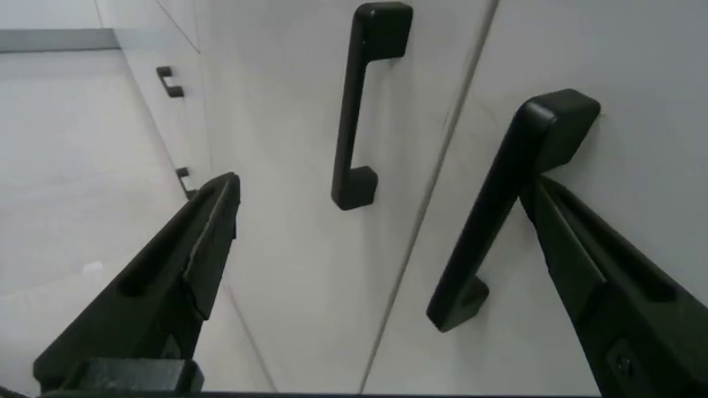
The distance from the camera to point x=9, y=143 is 1150 mm.
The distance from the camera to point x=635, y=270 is 82 mm.
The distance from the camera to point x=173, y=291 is 81 mm.
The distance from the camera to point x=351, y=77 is 163 mm.
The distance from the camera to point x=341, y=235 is 260 mm.
